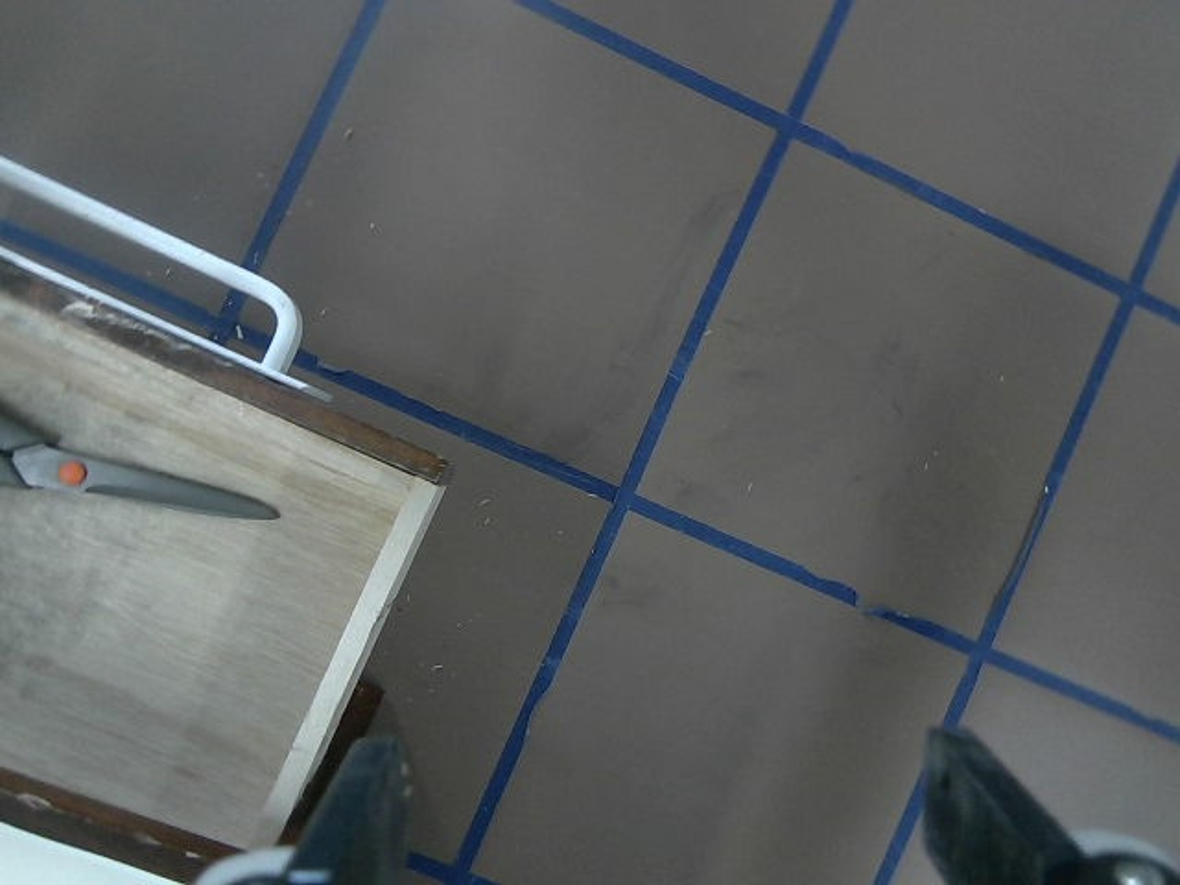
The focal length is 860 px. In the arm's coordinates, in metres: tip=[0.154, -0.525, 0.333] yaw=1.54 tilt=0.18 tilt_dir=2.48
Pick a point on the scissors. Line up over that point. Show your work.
Scissors: pixel (30, 461)
Spot straight below the gripper: (560, 568)
Error right in the image ≈ -0.222 m
Error up in the image ≈ 0.062 m
Image right, in the arm's axes = (cos(yaw), sin(yaw)) = (cos(1.54), sin(1.54)) = (0.031, 1.000)
Image up, in the arm's axes = (-sin(yaw), cos(yaw)) = (-1.000, 0.031)
Move = error right * image right + error up * image up = -0.222 * (0.031, 1.000) + 0.062 * (-1.000, 0.031) = (-0.069, -0.220) m
Goal = tip + move = (0.154, -0.525) + (-0.069, -0.220) = (0.085, -0.745) m
Distance to move = sqrt((-0.069)^2 + (-0.220)^2) = 0.231 m
Lined up before moving (within 0.02 m)? 0.231 >= 0.02, so no
